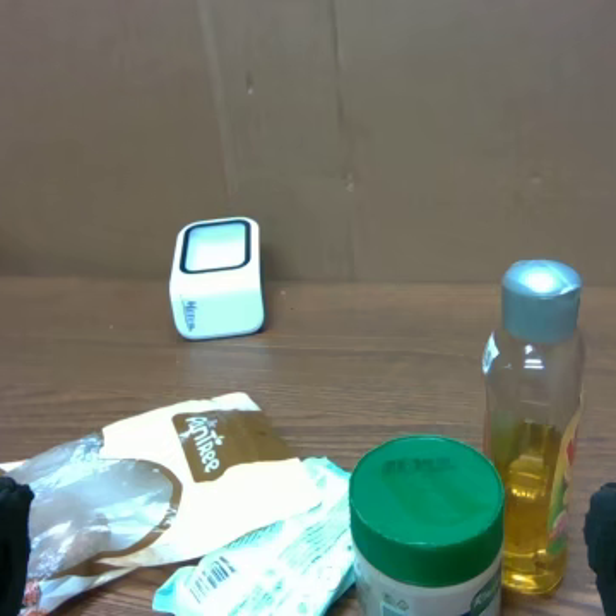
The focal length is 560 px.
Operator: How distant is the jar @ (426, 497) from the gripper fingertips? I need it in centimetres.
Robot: 14.4 centimetres
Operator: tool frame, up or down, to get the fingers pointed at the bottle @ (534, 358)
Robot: down
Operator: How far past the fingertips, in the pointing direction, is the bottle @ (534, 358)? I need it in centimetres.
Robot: 12.8 centimetres
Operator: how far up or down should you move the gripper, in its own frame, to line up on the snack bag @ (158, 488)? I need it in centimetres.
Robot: down by 15.9 centimetres
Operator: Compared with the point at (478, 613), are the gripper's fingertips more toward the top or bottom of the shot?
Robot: top
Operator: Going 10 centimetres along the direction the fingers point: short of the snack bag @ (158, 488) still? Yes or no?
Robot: yes
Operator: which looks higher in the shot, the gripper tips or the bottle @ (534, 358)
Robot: the bottle @ (534, 358)
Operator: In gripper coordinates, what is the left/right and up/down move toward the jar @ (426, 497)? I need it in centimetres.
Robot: right by 4.2 centimetres / down by 9.3 centimetres
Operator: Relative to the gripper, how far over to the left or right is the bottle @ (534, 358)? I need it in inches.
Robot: right by 3.4 inches
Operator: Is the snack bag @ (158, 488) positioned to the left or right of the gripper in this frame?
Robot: left
